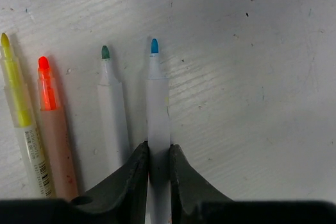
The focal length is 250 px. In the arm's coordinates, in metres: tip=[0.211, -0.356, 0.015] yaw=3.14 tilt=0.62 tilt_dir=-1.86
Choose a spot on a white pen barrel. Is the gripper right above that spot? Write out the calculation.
White pen barrel: pixel (158, 106)
Spot straight below the gripper: (163, 149)
Gap right in the picture ≈ -0.005 m
Gap up in the picture ≈ 0.030 m
Picture right, in the arm's axes = (cos(yaw), sin(yaw)) = (cos(3.14), sin(3.14)) = (-1.000, 0.002)
Picture up, in the arm's axes = (-sin(yaw), cos(yaw)) = (-0.002, -1.000)
Move = gap right × picture right + gap up × picture up = -0.005 × (-1.000, 0.002) + 0.030 × (-0.002, -1.000) = (0.005, -0.030) m
Target = tip + move = (0.211, -0.356) + (0.005, -0.030) = (0.216, -0.386) m
Distance to move = √(0.005² + (-0.030)²) = 0.030 m
Lined up (within 0.02 m)? 0.030 ≥ 0.02, so no
